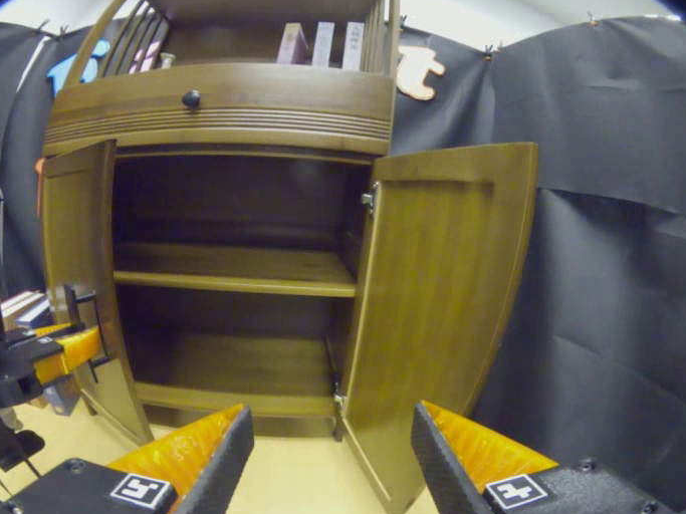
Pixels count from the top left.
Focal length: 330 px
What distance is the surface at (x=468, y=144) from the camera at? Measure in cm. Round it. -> 105 cm.
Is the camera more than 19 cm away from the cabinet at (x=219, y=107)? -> Yes.
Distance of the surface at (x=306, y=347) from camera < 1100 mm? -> Yes.
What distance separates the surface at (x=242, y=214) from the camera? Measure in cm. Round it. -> 79 cm.
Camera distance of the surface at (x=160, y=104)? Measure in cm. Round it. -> 37 cm.
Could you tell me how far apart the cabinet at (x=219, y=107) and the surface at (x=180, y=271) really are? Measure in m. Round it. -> 0.30 m.
